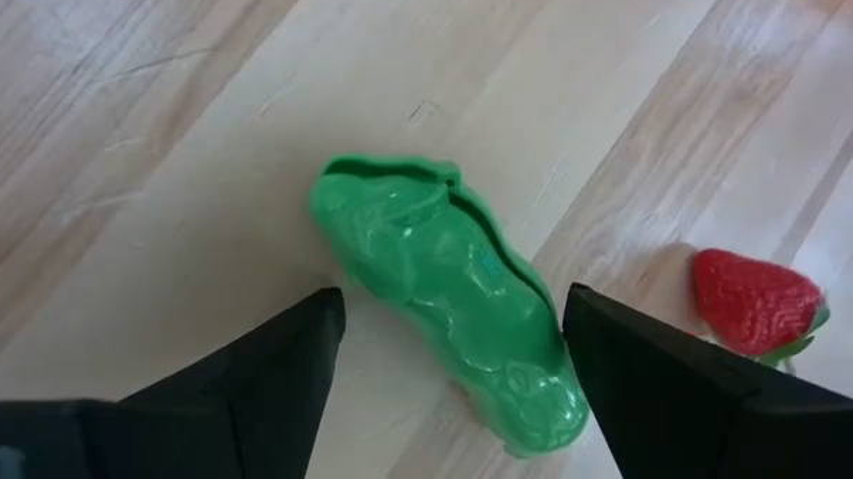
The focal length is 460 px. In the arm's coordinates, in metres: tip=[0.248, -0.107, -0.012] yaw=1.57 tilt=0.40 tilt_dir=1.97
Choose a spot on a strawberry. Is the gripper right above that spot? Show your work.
Strawberry: at (760, 302)
Going straight down, the gripper lands at: (446, 309)
Gap right in the image ≈ 0.091 m
Gap up in the image ≈ -0.007 m
Image right, in the arm's axes = (cos(yaw), sin(yaw)) = (cos(1.57), sin(1.57)) = (0.001, 1.000)
Image up, in the arm's axes = (-sin(yaw), cos(yaw)) = (-1.000, 0.001)
Move = gap right × image right + gap up × image up = 0.091 × (0.001, 1.000) + (-0.007) × (-1.000, 0.001) = (0.007, 0.091) m
New position = tip + move = (0.248, -0.107) + (0.007, 0.091) = (0.255, -0.016) m
Distance to move = √(0.007² + 0.091²) = 0.091 m
Lined up (within 0.02 m)? 0.091 ≥ 0.02, so no
